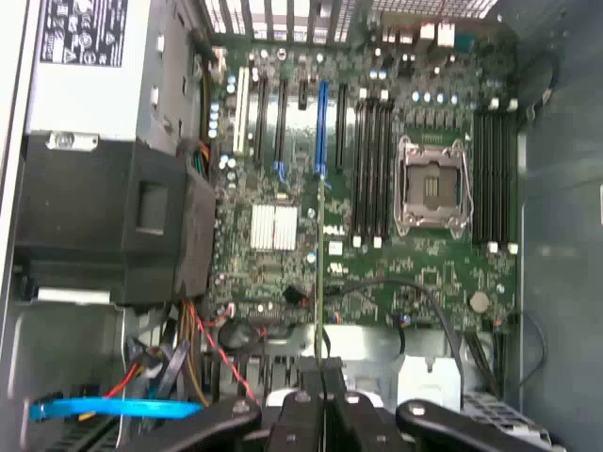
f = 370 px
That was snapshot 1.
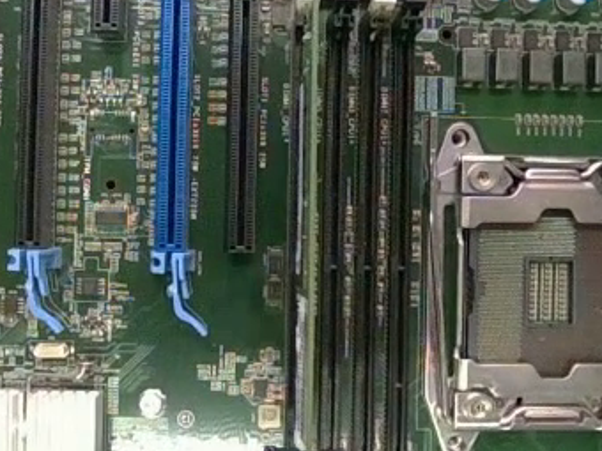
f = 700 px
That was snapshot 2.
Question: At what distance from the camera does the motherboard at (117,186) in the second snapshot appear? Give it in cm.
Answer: 21.1 cm

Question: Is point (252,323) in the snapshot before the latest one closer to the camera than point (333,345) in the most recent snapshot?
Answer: no

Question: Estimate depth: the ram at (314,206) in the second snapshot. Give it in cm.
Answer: 21.3 cm

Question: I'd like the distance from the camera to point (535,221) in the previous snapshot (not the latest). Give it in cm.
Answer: 35.3 cm

